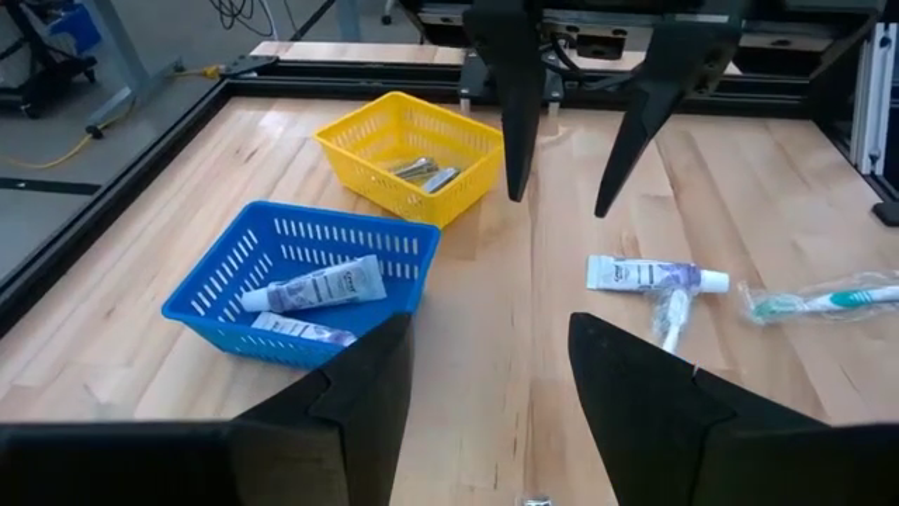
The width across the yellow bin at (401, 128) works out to 6 inches.
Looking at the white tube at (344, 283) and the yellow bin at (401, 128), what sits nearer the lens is the white tube.
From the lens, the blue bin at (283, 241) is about 14 inches away.
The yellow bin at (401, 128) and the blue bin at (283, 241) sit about 7 inches from each other.
